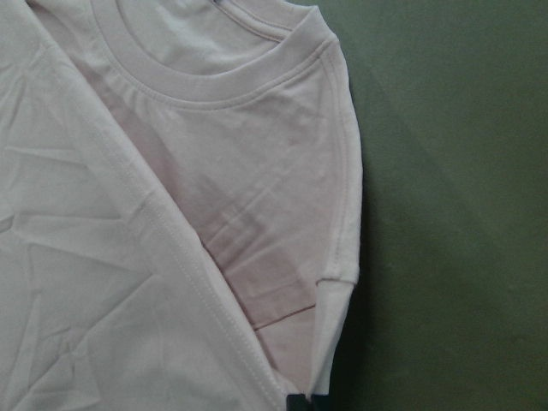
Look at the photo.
Operator: I'm checking: the surface at (479, 212) further than 4 in from the camera?
Robot: Yes
Operator: I'm checking: the surface at (285, 68) further than 15 in from the camera?
Robot: No
Operator: I'm checking: the surface at (476, 155) further than 10 in from the camera?
Robot: No
Operator: I'm checking: the surface at (143, 333) further than 4 in from the camera?
Robot: Yes
Operator: I'm checking: the surface at (229, 253) further than 10 in from the camera?
Robot: No
